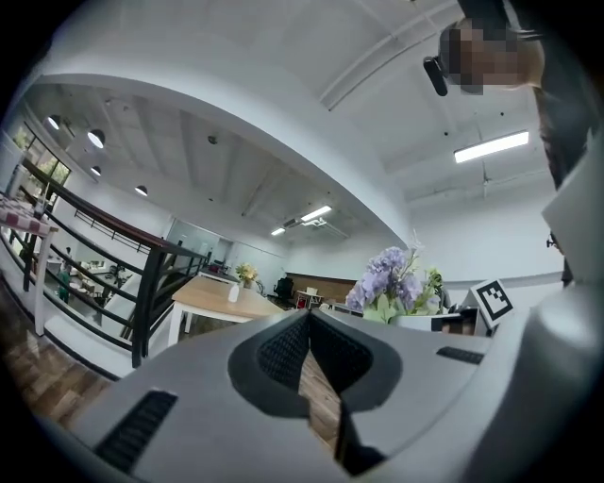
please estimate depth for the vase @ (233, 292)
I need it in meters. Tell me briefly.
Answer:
I'd say 0.94 metres.
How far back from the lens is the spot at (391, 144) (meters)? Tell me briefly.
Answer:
It's roughly 2.03 metres from the lens.
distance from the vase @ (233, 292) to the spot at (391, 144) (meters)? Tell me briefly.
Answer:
About 3.16 metres, straight-line.
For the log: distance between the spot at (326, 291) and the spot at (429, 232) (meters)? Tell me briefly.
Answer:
The distance is about 3.48 metres.
